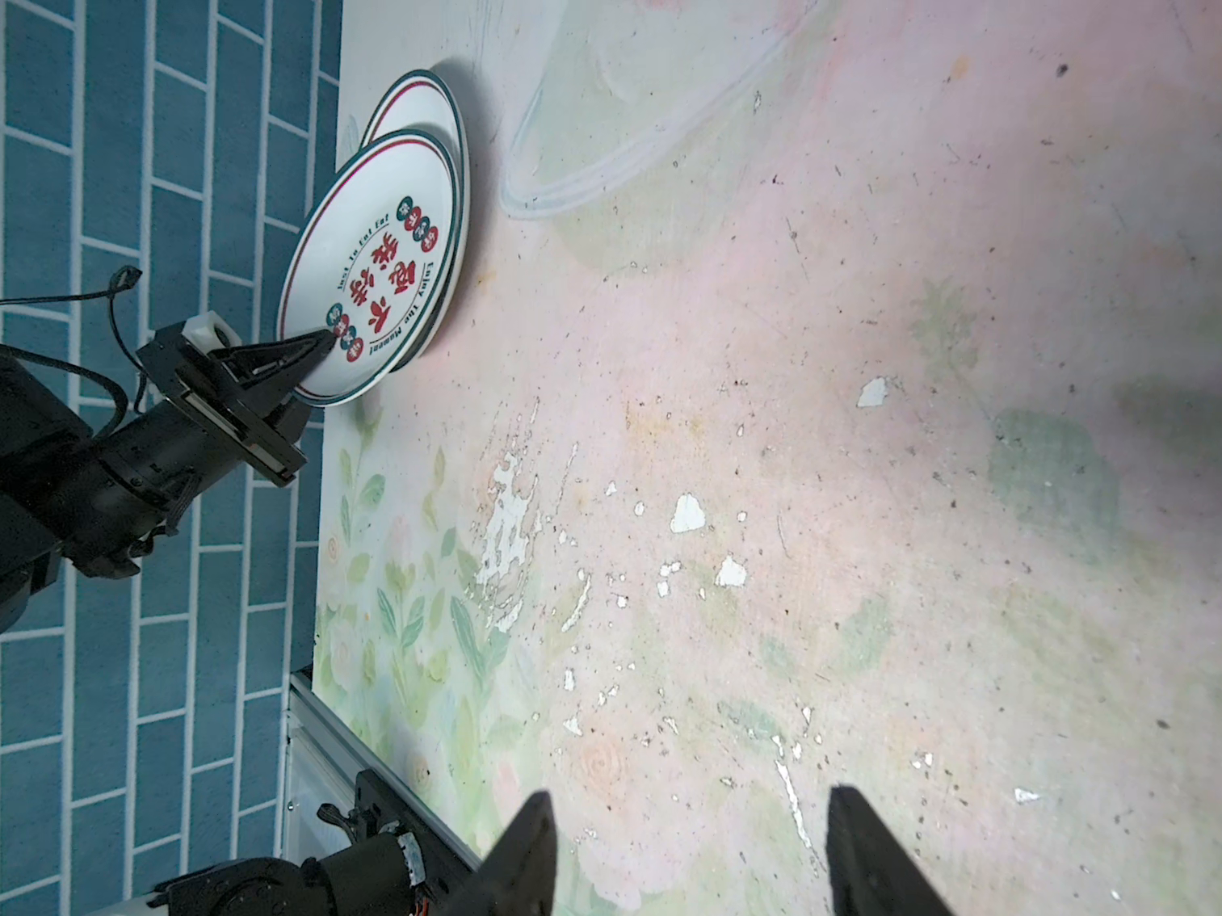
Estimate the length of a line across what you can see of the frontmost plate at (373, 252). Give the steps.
True size ≈ 20.3 cm
Opposite edges: (323, 405), (414, 131)
Size in pixels = √((414 - 323)² + (405 - 131)²) = 289 px
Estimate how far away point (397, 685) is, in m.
0.453
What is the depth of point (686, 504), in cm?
26.5
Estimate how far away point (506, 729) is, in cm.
35.6
